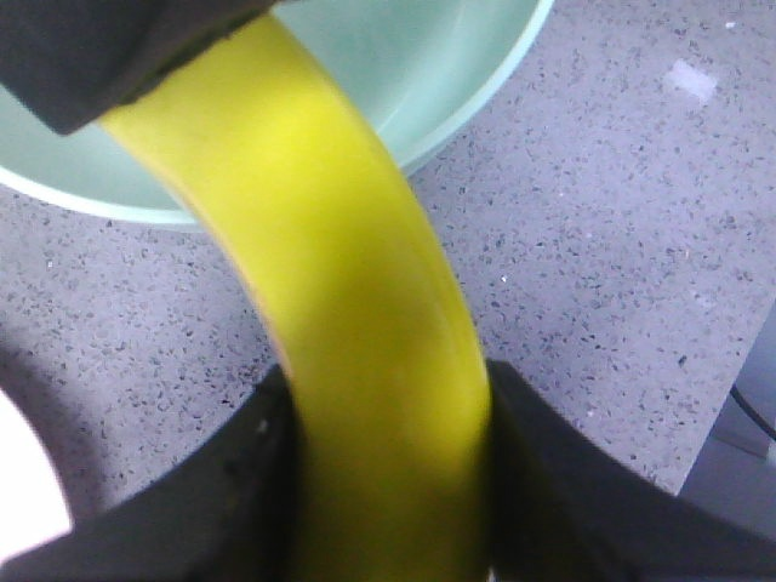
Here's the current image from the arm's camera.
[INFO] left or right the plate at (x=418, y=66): Right.
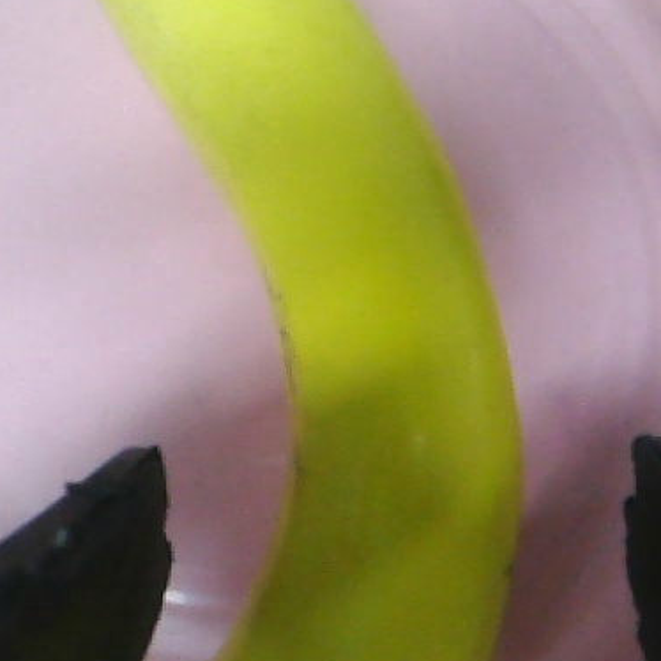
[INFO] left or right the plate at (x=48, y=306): Left.
